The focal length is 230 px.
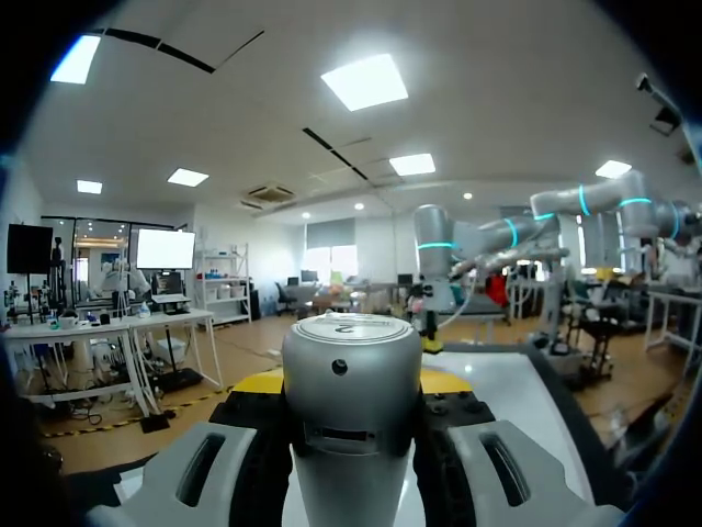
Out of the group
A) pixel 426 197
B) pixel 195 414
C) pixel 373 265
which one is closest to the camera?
pixel 195 414

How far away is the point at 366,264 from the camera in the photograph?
5.458 m

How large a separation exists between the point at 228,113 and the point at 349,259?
4.292 m

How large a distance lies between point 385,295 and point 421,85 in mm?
3306

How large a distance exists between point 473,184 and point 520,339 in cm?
265.3

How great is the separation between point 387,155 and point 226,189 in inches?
112.32

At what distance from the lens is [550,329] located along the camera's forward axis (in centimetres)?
163.1

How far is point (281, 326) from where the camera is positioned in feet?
14.455

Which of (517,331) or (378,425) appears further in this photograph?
(517,331)

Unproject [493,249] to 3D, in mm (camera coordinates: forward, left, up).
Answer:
(621, -416, 66)

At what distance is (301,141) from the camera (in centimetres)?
241.9

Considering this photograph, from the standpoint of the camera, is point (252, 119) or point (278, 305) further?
point (278, 305)

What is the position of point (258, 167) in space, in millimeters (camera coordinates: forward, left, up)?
(2948, 1437, 1525)

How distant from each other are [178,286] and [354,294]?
6.547 ft

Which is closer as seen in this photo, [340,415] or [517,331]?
[340,415]

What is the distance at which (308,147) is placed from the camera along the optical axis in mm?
2590

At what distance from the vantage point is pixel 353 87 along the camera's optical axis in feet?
4.898

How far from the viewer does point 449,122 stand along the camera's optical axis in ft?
6.581

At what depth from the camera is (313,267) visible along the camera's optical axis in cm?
588.9

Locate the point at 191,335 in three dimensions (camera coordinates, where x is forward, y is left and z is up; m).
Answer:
(1.862, 1.674, -0.648)

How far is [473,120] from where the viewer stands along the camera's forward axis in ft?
6.194

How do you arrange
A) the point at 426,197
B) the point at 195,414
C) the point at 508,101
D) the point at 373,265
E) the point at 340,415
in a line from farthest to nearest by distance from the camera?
1. the point at 373,265
2. the point at 426,197
3. the point at 508,101
4. the point at 195,414
5. the point at 340,415

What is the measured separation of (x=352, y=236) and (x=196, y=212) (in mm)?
3647
